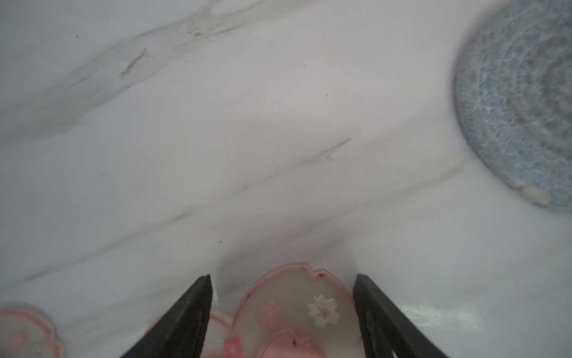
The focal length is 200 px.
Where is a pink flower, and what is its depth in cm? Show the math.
Position in the image: (271, 311)
Edges: (264, 324), (274, 303)
Size in the image = √((274 − 264)² + (324 − 303)²) = 23 px
Physical size ≈ 1.1 cm
Depth = focal length × physical size ÷ size in the image = 200 × 1.1 ÷ 23 = 9.6 cm
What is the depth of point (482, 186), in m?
0.097
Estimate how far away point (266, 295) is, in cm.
10.0
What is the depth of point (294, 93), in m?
0.111
